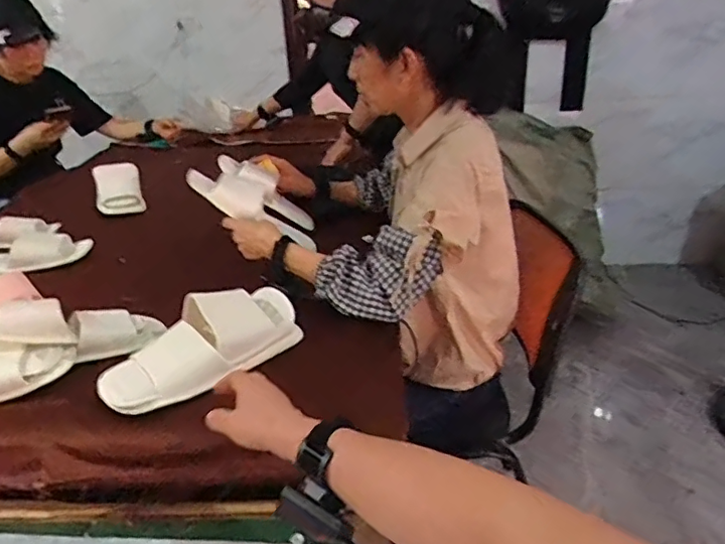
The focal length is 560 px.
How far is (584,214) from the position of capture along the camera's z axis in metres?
2.25

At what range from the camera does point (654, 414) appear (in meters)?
1.68

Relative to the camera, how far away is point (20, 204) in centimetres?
141.0

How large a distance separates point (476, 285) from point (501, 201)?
0.504 feet

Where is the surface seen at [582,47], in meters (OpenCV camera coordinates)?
(0.832, -0.847, 2.119)

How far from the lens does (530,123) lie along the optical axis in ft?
7.50

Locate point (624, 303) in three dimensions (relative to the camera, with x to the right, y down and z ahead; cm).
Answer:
(101.2, 12.2, 215.9)

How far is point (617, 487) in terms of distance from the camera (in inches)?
59.39

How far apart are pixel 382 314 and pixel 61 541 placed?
493 mm

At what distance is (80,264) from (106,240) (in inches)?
3.82

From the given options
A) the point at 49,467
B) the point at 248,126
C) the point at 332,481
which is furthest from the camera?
the point at 248,126

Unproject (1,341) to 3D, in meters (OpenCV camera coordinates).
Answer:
(-0.473, 0.090, 0.742)

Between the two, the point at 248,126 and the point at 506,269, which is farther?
the point at 248,126

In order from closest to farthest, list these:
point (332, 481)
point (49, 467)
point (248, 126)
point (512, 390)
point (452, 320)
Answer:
point (332, 481) < point (49, 467) < point (452, 320) < point (512, 390) < point (248, 126)

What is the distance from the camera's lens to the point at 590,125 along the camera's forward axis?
2427mm

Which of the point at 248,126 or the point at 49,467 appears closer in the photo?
the point at 49,467

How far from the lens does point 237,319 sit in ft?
2.56

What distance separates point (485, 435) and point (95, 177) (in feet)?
3.69

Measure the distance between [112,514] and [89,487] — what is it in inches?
1.95

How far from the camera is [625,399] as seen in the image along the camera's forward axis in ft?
5.88

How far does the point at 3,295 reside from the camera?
93.3 cm

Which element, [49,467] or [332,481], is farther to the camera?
[49,467]

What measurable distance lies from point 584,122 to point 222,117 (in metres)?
1.49
